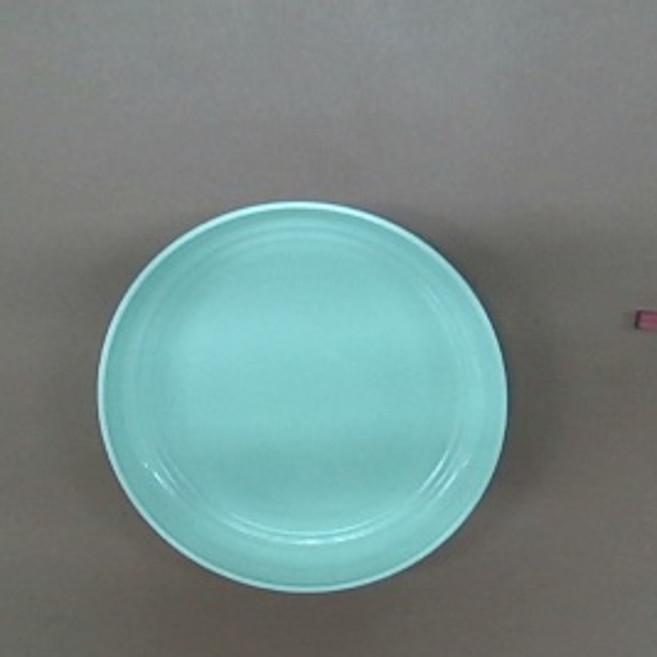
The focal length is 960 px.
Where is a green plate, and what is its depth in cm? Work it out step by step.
Position in the image: (303, 404)
Edge pixels: (99, 397), (505, 397)
Size in pixels = 505 − 99 = 406 px
True size ≈ 19.5 cm
Depth = focal length × true size / size in pixels = 960 × 19.5 / 406 = 46.1 cm
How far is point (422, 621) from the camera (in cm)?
52.3
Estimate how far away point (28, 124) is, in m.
0.445
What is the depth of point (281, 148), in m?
0.447
